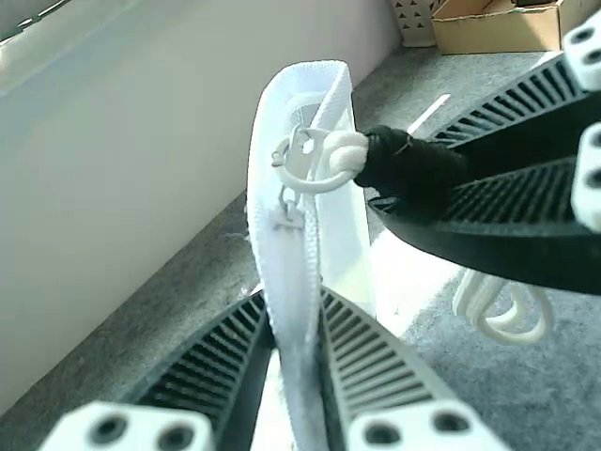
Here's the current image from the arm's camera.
<question>Any idea how far point <359, 71> is from point <110, 394>?
[1] 944 millimeters [2] 503 millimeters</question>
<answer>2</answer>
<question>If I'm looking through this camera, how far away is point <193, 387>?
[1] 87 millimeters [2] 318 millimeters [3] 46 millimeters [4] 167 millimeters</question>
<answer>1</answer>
<question>Point <35, 336>: less than 600 millimeters from camera?
[1] No [2] Yes</question>
<answer>2</answer>
<question>what depth is point <87, 126> at
[1] 423 millimeters [2] 211 millimeters</question>
<answer>1</answer>
<question>Quick one: depth of point <110, 394>?
[1] 401 millimeters [2] 747 millimeters</question>
<answer>1</answer>
<question>Of point <185, 147> and point <383, 335>, is the latter farther from the camera?
[1] Yes [2] No</question>
<answer>2</answer>
<question>camera to point <359, 71> distance pls
[1] 605 millimeters [2] 291 millimeters</question>
<answer>1</answer>
